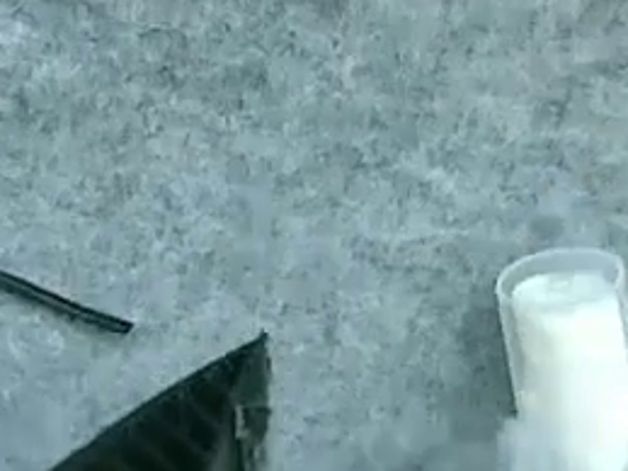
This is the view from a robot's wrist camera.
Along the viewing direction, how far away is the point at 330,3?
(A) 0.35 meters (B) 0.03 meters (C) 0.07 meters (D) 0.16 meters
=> (D)
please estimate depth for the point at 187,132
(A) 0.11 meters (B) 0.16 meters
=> (B)
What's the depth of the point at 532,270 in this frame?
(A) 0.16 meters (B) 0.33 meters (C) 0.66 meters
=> (A)
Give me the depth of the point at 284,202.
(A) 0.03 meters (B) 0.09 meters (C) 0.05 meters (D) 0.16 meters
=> (D)
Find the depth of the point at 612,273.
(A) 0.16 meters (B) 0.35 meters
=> (A)
